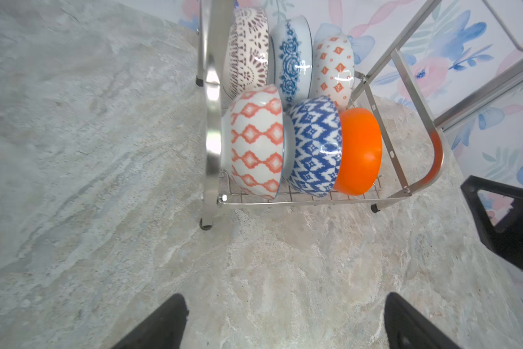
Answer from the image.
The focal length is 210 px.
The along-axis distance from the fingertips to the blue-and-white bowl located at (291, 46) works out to 22.7 cm.
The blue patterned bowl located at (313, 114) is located 16.7 cm from the end effector's fingertips.
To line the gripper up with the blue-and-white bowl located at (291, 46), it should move 0.7 cm to the right and 11.5 cm up.
